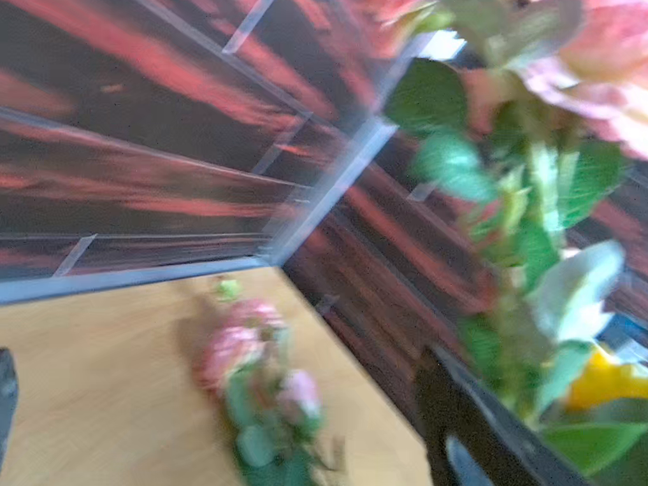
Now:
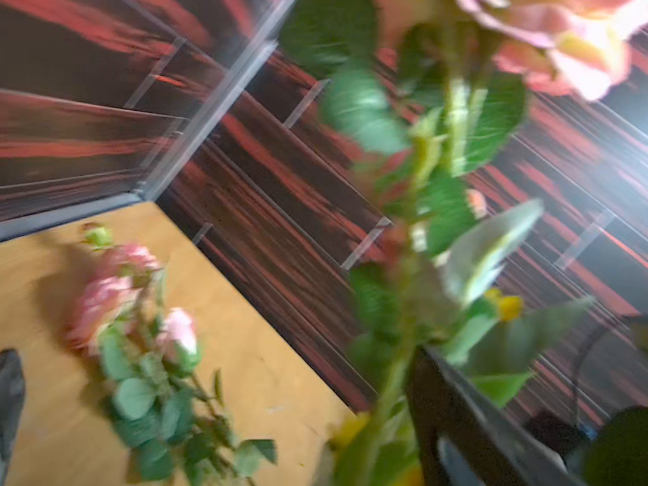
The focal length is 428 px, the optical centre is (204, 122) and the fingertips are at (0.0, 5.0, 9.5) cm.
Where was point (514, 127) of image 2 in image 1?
[608, 187]
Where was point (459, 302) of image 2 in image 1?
[553, 337]
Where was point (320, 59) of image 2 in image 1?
[418, 128]
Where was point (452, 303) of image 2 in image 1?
[547, 338]
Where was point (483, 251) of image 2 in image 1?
[571, 289]
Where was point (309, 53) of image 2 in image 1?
[409, 123]
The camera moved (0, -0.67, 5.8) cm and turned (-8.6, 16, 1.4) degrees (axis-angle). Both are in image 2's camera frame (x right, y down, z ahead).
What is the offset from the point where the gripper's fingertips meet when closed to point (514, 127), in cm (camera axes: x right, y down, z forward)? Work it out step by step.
Match in image 1: (608, 187)
Lens distortion: small
With the camera's turn undone = (608, 187) rotated by (8.6, -16, -1.4) degrees = (424, 109)
Disparity in x = 424 − 514 = -90 px
Pixels from centre = 424 − 204 = 220 px
Depth = (focal length × move right − pixels from centre × move ahead) / disparity = (428 × 0 − 220 × 5.8) / (-90) = (0 − 1276) / (-90) = -1276 / (-90) = 14.2 cm
Right of the camera = (x − centre x) × depth / focal length = (514 − 204) × 14.2 / 428 = 10.3 cm
Down from the camera = (y − centre y) × depth / focal length = (127 − 122) × 14.2 / 428 = 0.2 cm
Offset = (right, down, depth) − fingertips = (10.3, 0.2, 14.2) − (0.0, 5.0, 9.5) = (10.3, -4.8, 4.7) cm
Would closing now pinch that exact spot? no
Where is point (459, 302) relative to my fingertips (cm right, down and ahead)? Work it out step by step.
Match in image 1: (553, 337)
Lens distortion: small
With the camera's turn undone = (553, 337) rotated by (8.6, -16, -1.4) degrees = (378, 230)
Disparity in x = 378 − 459 = -81 px
Pixels from centre = 378 − 204 = 174 px
Depth = (focal length × move right − pixels from centre × move ahead) / disparity = (428 × 0 − 174 × 5.8) / (-81) = (0 − 1009.2) / (-81) = -1009.2 / (-81) = 12.5 cm
Right of the camera ≈ 7.4 cm
Down from the camera ≈ 4.9 cm
Offset = (right, down, depth) − fingertips = (7.4, 4.9, 12.5) − (0.0, 5.0, 9.5) = (7.4, -0.1, 3.0) cm
Would closing now pinch that exact spot? no
